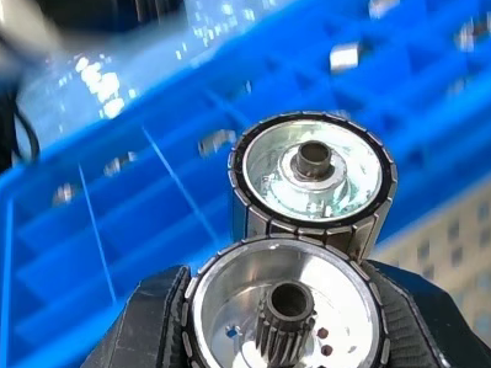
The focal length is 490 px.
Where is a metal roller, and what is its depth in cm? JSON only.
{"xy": [287, 345], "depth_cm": 7.7}
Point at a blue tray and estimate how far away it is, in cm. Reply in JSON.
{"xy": [57, 270], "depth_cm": 29.3}
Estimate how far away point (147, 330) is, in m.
0.075
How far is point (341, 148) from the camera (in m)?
0.104
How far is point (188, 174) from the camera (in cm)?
28.9
